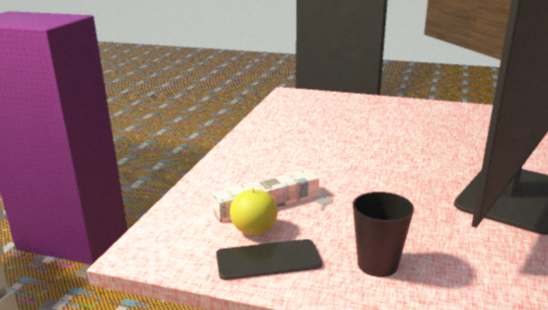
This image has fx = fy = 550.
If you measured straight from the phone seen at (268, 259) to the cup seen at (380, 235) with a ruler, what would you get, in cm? 17.7 centimeters
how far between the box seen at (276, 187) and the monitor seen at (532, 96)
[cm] 43.6 centimeters
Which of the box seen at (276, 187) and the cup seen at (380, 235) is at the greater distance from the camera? The box
